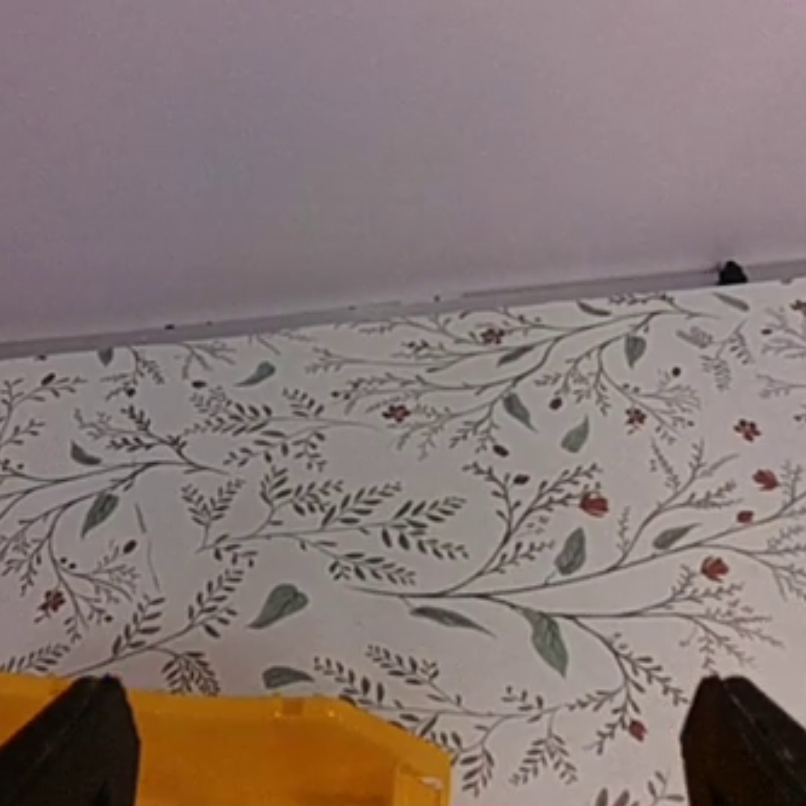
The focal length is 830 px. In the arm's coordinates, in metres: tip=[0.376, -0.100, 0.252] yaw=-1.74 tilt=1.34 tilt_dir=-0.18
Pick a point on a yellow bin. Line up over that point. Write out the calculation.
Yellow bin: at (267, 797)
Spot straight below the gripper: below the picture
Offset right in the picture ~ -0.053 m
Offset up in the picture ~ 0.066 m
Picture right, in the arm's axes = (cos(yaw), sin(yaw)) = (cos(-1.74), sin(-1.74)) = (-0.168, -0.986)
Picture up, in the arm's axes = (-sin(yaw), cos(yaw)) = (0.986, -0.168)
Move = offset right * picture right + offset up * picture up = -0.053 * (-0.168, -0.986) + 0.066 * (0.986, -0.168) = (0.074, 0.041) m
Target = tip + move = (0.376, -0.100) + (0.074, 0.041) = (0.450, -0.059) m
Length of the move = sqrt(0.074**2 + 0.041**2) = 0.085 m
Already lined up (within 0.02 m)? 0.085 >= 0.02, so no
